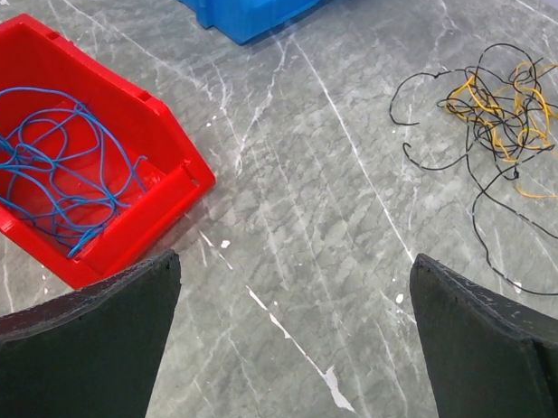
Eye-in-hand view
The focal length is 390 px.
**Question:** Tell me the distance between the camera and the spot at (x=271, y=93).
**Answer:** 39.4 centimeters.

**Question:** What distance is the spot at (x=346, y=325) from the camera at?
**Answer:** 28.4 centimeters.

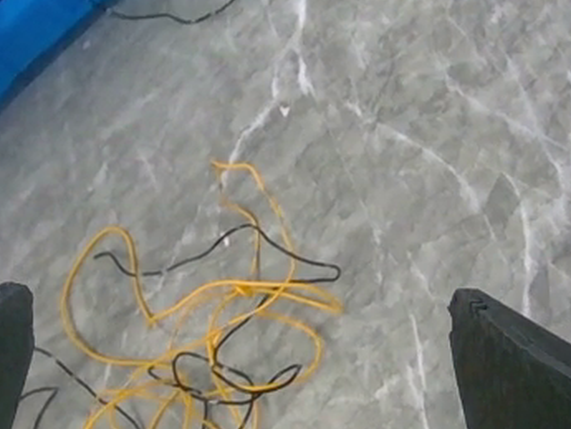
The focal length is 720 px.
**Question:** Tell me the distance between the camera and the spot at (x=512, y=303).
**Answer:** 31.2 centimeters.

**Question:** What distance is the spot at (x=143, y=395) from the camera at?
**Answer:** 35.0 centimeters.

